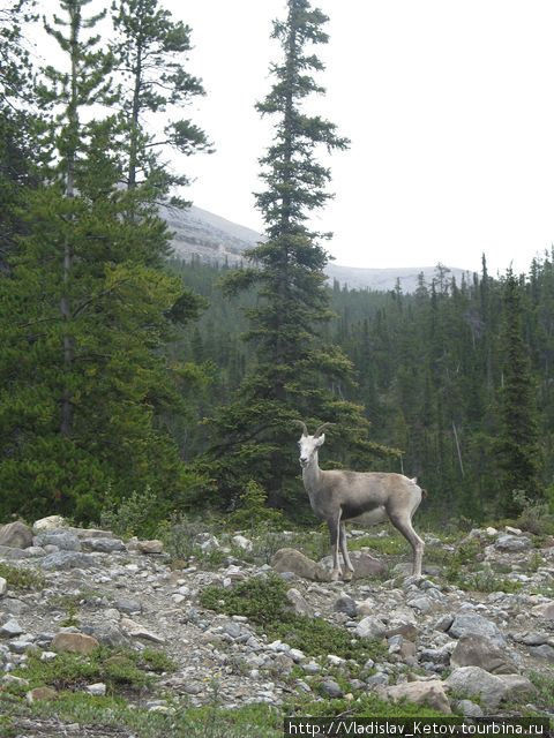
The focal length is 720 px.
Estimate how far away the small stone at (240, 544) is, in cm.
1137.1
